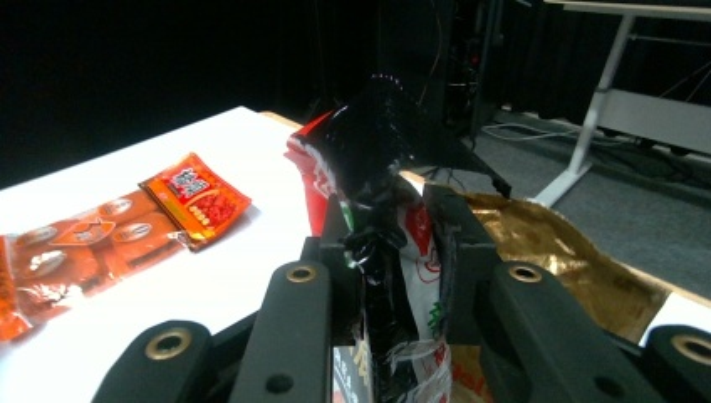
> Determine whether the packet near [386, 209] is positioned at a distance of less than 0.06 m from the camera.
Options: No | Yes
No
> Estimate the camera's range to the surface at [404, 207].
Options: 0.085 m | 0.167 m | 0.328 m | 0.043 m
0.085 m
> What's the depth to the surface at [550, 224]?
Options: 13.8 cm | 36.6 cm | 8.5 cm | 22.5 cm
13.8 cm
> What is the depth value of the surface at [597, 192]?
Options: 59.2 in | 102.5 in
59.2 in
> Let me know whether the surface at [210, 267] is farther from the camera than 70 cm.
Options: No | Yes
No
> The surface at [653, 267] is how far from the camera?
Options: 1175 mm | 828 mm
1175 mm
